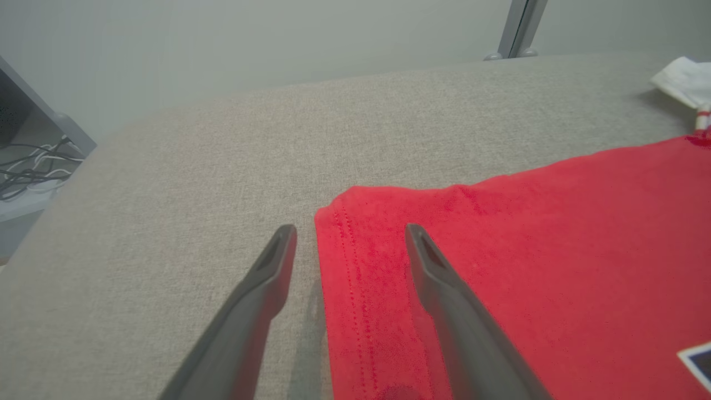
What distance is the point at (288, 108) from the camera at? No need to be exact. 249 millimeters
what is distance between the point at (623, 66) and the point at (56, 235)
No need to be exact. 501 millimeters
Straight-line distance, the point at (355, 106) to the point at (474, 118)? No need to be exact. 97 millimeters
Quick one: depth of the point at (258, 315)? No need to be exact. 67 millimeters
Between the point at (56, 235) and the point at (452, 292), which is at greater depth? the point at (56, 235)
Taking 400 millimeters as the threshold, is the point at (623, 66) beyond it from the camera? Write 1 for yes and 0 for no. 0
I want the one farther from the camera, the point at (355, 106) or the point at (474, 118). the point at (355, 106)
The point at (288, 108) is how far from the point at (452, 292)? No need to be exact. 222 millimeters
